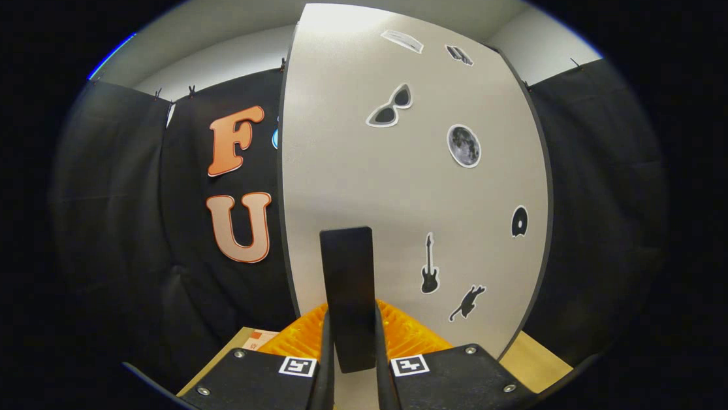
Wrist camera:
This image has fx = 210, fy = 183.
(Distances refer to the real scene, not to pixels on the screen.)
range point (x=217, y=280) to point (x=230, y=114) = 33.5 in
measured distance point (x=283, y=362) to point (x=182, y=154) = 43.4 in
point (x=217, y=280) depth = 28.4 in
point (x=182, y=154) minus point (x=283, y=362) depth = 25.5 in
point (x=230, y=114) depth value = 28.9 in
